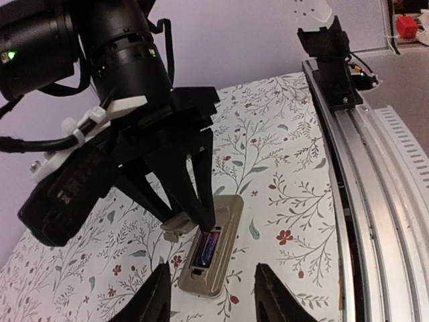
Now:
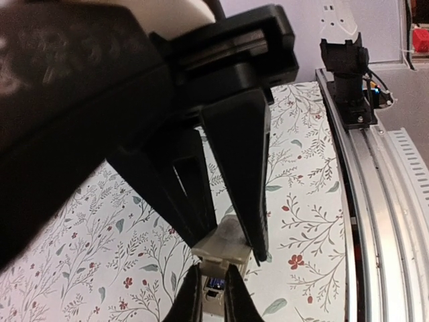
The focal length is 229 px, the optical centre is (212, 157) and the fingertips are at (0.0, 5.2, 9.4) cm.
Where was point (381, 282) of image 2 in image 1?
[377, 254]
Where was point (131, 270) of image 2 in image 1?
[120, 258]
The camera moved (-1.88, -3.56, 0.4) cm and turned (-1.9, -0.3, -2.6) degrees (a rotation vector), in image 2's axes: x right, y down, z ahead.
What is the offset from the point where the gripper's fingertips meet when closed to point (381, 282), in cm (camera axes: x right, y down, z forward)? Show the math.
Same point in image 1: (377, 254)
Lens distortion: too large to triangulate
Depth ≈ 17.0 cm
Right of the camera ≈ 17.8 cm
Down from the camera ≈ 13.1 cm
Offset = (right, down, depth) - fingertips = (17.8, 13.1, 17.0) - (0.0, 5.2, 9.4) = (17.8, 7.9, 7.6) cm
Between the fingers? no
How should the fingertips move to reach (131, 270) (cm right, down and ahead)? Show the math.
Same point in image 1: (120, 258)
Lens distortion: too large to triangulate
Depth ≈ 29.2 cm
Right of the camera ≈ -11.9 cm
Down from the camera ≈ 16.4 cm
Offset = (right, down, depth) - fingertips = (-11.9, 16.4, 29.2) - (0.0, 5.2, 9.4) = (-11.9, 11.2, 19.8) cm
Between the fingers? no
